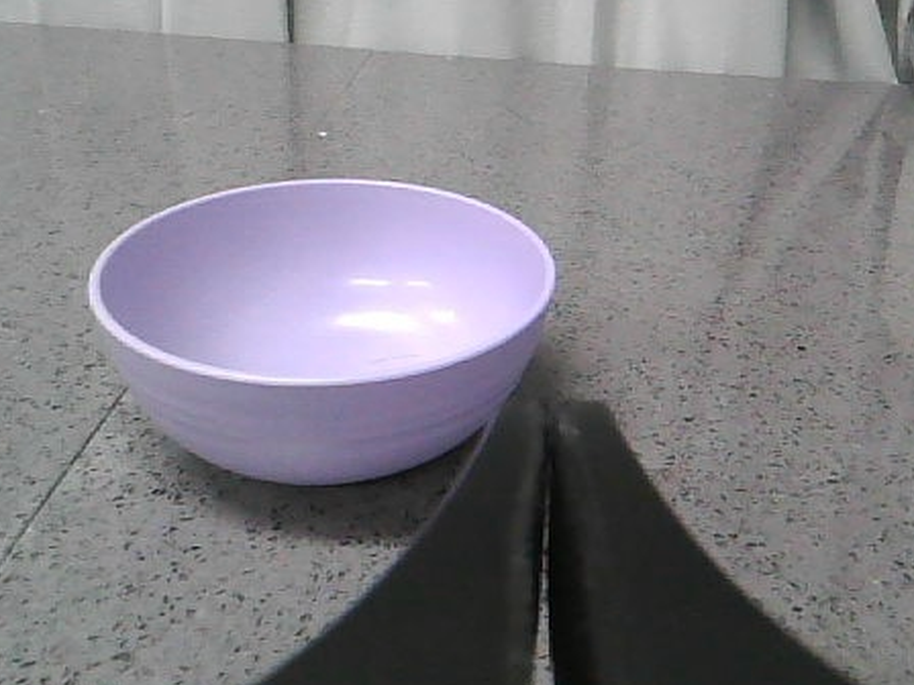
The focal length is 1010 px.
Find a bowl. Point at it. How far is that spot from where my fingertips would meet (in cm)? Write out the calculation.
Where the fingertips would meet: pixel (553, 477), depth ~ 12.0 cm
Bowl: pixel (325, 325), depth ~ 34.5 cm
Ahead = object depth - fingertip depth = 34.5 - 12.0 = 22.5 cm
Right of the fingertips ~ -7.7 cm
Down from the fingertips ~ 0.4 cm
Distance = sqrt(ahead**2 + right**2 + down**2) = sqrt(22.5**2 + (-7.7)**2 + 0.4**2) = 23.8 cm
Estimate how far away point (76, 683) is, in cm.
22.9
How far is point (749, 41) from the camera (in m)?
0.77
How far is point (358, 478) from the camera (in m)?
0.27
